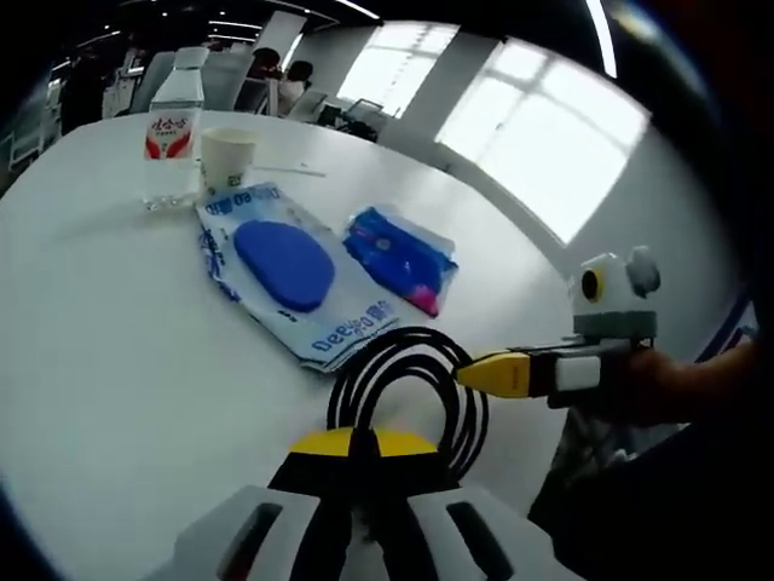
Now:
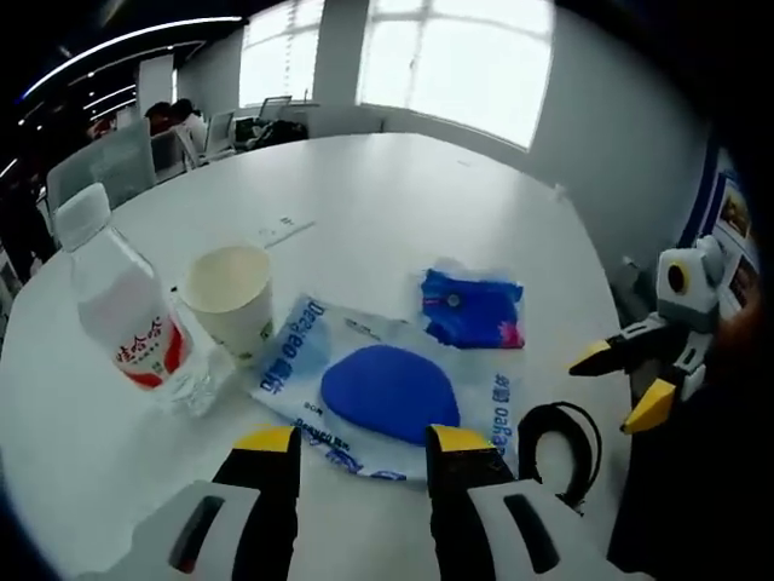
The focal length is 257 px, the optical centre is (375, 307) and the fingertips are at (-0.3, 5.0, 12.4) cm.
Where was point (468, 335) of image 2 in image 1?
[379, 268]
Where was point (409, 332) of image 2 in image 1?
[328, 236]
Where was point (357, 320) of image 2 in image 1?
[296, 211]
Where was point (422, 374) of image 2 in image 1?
[316, 260]
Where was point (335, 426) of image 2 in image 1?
[228, 250]
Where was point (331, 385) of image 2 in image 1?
[246, 228]
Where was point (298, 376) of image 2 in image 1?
[232, 216]
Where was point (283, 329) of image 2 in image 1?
[244, 188]
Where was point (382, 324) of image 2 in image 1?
[311, 223]
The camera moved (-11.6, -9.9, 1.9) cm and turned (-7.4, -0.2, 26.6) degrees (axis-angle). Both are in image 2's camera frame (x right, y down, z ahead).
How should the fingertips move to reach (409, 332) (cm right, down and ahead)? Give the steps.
Same point in image 1: (328, 236)
Lens distortion: small
Corrected for the turn = (328, 236) rotated by (7.4, 0.2, -26.6) degrees = (292, 230)
Disparity in x = 292 - 409 = -117 px
Pixels from centre = 292 - 375 = -83 px
Depth = (focal length × move right - pixels from centre × move ahead) / disparity = (257 × (-11.6) - (-83) × 1.9) / (-117) = (-2981.2 - (-157.7)) / (-117) = -2823.5 / (-117) = 24.1 cm
Right of the camera = (x - centre x) × depth / focal length = (409 - 375) × 24.1 / 257 = 3.2 cm
Down from the camera = (y - centre y) × depth / focal length = (332 - 307) × 24.1 / 257 = 2.3 cm
Offset = (right, down, depth) - fingertips = (3.2, 2.3, 24.1) - (-0.3, 5.0, 12.4) = (3.5, -2.7, 11.7) cm
Is that point where the fingertips would close? no
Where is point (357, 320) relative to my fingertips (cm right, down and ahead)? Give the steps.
Same point in image 1: (296, 211)
Lens distortion: too large to triangulate
Depth by eye ≈ 23.2 cm
Right of the camera = (x - centre x) × depth / focal length = (357 - 375) × 23.2 / 257 = -1.6 cm
Down from the camera = (y - centre y) × depth / focal length = (320 - 307) × 23.2 / 257 = 1.2 cm
Offset = (right, down, depth) - fingertips = (-1.6, 1.2, 23.2) - (-0.3, 5.0, 12.4) = (-1.3, -3.8, 10.8) cm
Is that point where the fingertips would close? no
